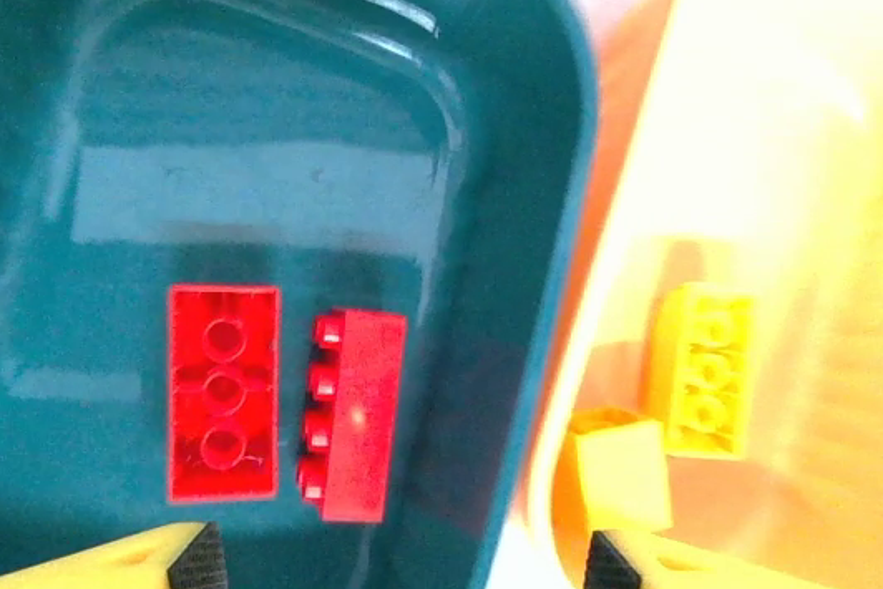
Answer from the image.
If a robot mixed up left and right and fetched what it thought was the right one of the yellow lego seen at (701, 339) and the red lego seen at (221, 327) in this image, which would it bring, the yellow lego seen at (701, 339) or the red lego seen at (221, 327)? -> The red lego.
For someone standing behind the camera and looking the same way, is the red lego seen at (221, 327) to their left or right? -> Left.
